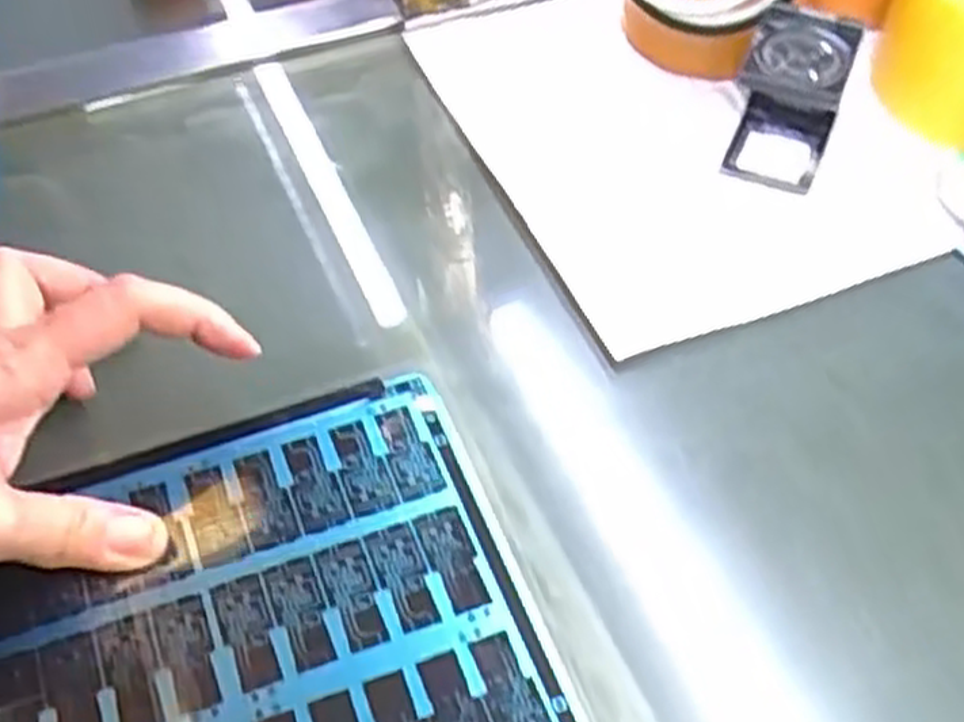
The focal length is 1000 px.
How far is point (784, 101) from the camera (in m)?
0.372
